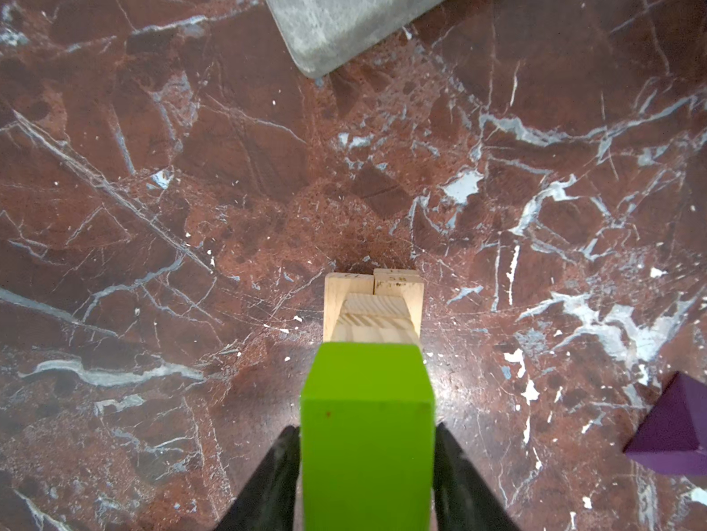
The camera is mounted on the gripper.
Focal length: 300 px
[request] what is distance of the lime green block seen at x=366, y=472 to the camera
Options: 6.6cm | 22.3cm | 14.9cm | 9.9cm
[reply] 6.6cm
[request] Estimate, in the real 3D scene, the distance from the spot at pixel x=611, y=362 to the spot at pixel x=448, y=516.
Options: 7.9cm | 16.7cm
[reply] 16.7cm
[request] Tell me which of the spot at pixel x=640, y=17 and the spot at pixel x=611, y=362 is more distant from the lens.
Options: the spot at pixel x=640, y=17 | the spot at pixel x=611, y=362
[reply] the spot at pixel x=611, y=362
